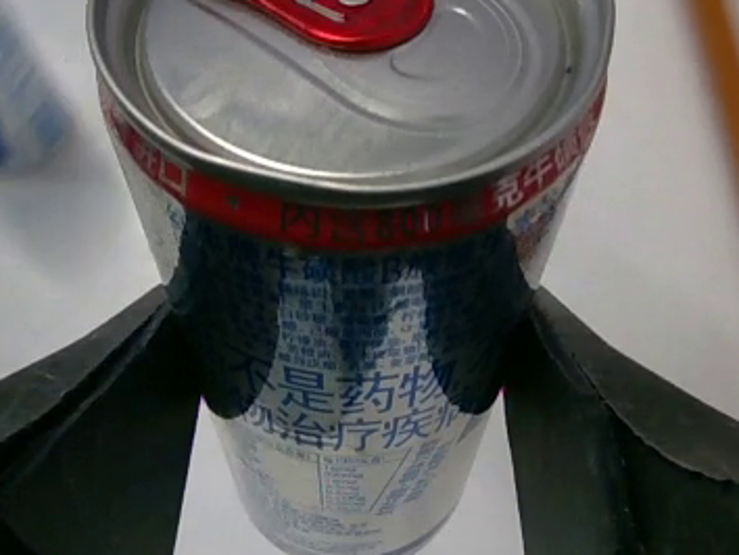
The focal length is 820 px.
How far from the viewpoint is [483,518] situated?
14.20 inches

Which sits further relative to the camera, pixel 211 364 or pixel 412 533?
pixel 412 533

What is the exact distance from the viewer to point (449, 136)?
74mm

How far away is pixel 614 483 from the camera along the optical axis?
0.074 meters

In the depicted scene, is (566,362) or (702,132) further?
(702,132)

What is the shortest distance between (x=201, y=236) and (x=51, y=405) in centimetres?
2.5

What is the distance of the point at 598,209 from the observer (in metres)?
0.396

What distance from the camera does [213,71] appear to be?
76 mm

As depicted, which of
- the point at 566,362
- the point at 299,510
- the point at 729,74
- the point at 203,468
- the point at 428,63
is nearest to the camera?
the point at 428,63

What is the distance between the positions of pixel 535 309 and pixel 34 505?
2.83 inches

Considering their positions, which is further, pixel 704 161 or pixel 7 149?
pixel 704 161

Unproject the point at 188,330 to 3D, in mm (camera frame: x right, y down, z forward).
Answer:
(-26, 7, 121)

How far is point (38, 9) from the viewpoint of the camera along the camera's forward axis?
1.339ft

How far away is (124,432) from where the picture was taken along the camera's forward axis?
0.340ft

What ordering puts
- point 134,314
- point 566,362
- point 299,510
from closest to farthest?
point 566,362 → point 134,314 → point 299,510

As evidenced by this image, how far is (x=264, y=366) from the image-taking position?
103 millimetres

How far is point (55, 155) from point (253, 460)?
301 mm

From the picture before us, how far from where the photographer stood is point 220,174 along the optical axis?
0.073 m

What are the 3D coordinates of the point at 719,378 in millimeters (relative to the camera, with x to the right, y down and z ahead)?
(160, 46, 379)

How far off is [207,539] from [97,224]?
0.149 m

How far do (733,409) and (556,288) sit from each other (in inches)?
3.76

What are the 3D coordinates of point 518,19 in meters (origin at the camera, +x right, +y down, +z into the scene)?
(0.015, -0.026, 0.080)

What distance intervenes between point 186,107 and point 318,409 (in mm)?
49
